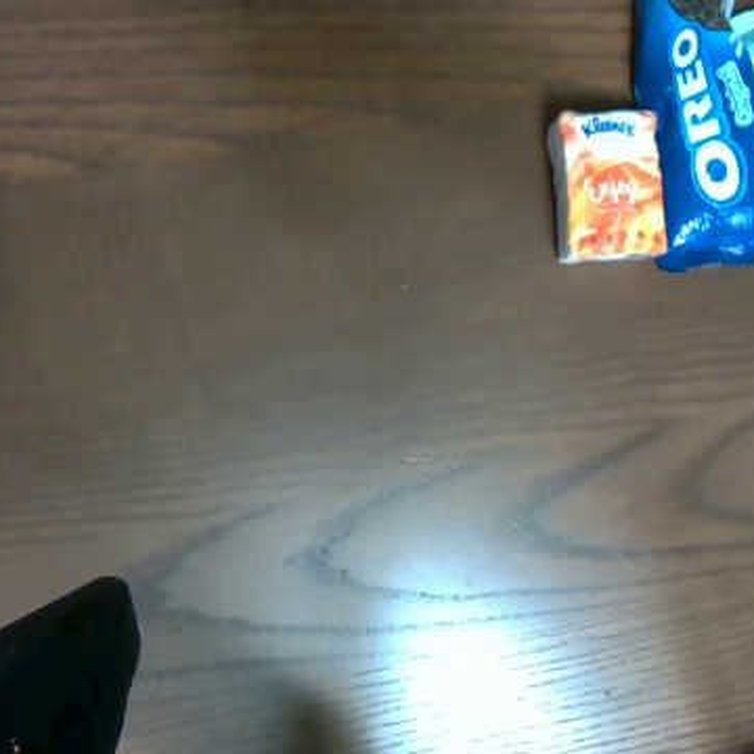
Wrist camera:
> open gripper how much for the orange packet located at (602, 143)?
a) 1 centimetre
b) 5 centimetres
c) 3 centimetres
b
